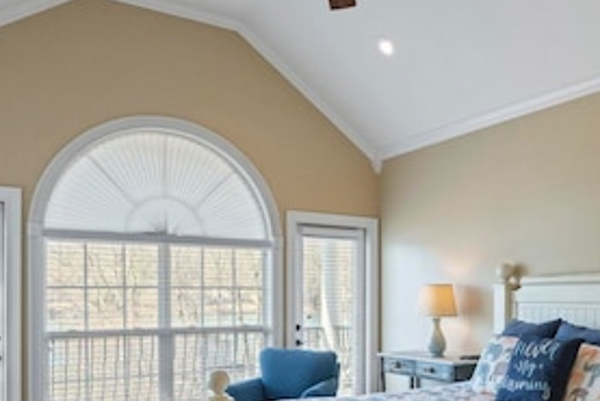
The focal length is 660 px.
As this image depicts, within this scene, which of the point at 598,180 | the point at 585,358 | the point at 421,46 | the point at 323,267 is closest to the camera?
the point at 585,358

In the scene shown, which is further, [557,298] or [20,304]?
[20,304]

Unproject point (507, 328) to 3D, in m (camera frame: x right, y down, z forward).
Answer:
(1.30, 0.79, 3.92)

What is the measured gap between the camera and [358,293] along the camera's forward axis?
20.1 feet

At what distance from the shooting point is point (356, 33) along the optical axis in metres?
5.12

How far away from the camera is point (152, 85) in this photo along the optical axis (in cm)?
546

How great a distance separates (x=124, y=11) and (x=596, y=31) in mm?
3420

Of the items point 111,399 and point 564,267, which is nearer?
point 564,267

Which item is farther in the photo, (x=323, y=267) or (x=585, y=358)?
(x=323, y=267)

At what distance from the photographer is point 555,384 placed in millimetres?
3022

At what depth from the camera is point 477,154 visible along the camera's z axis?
5.11 m

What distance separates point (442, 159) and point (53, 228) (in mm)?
2992

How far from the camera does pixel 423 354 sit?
16.6 ft

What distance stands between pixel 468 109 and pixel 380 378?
2.56m

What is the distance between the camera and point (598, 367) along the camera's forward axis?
3012 mm

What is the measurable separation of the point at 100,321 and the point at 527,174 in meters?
3.32

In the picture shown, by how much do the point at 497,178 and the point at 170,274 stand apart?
2654 mm

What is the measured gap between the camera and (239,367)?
5515 mm

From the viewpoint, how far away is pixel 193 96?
559 cm

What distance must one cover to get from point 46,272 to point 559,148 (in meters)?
3.69

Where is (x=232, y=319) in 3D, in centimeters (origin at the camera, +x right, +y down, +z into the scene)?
(-54, 100, 557)

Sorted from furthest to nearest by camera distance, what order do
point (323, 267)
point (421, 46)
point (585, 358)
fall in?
point (323, 267) > point (421, 46) > point (585, 358)

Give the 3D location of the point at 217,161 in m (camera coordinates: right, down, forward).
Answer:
(-0.63, -0.29, 5.67)
